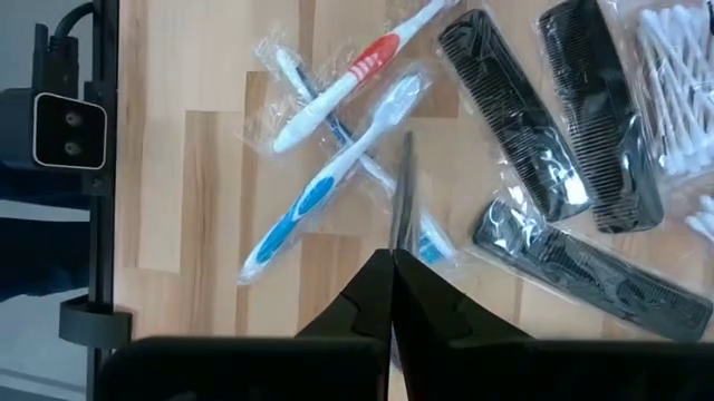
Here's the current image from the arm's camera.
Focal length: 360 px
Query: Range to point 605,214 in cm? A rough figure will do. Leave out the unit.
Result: 19
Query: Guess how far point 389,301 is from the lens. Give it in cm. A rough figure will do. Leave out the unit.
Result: 7
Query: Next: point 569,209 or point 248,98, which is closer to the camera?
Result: point 569,209
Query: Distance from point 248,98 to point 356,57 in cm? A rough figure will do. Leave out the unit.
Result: 7
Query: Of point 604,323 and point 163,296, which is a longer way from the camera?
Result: point 163,296
